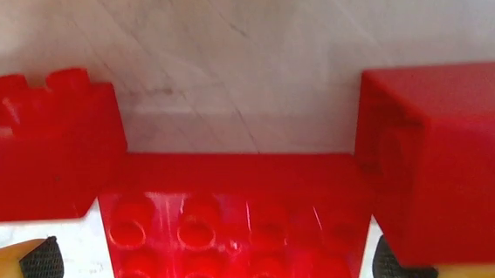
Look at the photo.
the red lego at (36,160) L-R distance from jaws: 3.4 cm to the left.
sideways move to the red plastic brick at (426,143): 3.4 cm to the right.
